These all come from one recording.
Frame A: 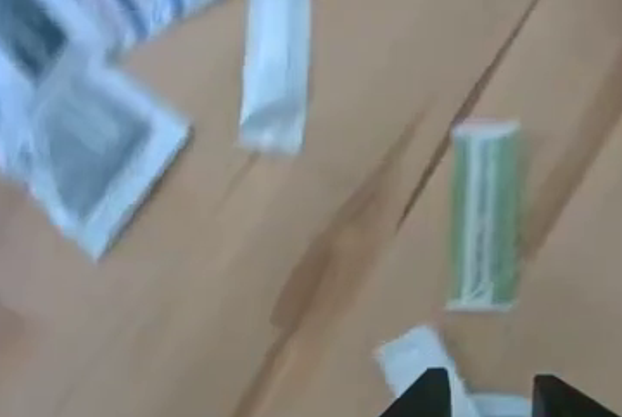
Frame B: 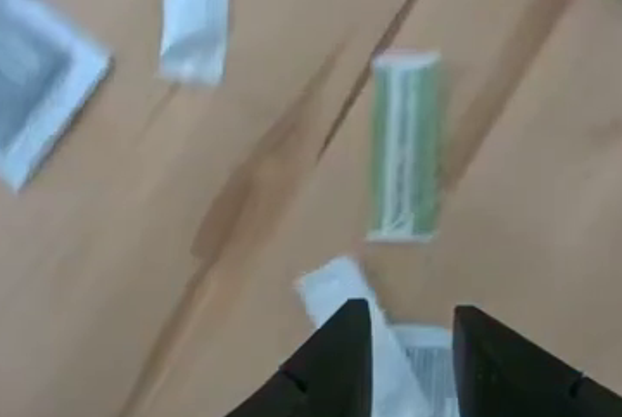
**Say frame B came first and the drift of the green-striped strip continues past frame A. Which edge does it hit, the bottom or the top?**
the bottom

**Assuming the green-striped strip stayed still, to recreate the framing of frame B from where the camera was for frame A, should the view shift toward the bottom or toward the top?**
toward the bottom

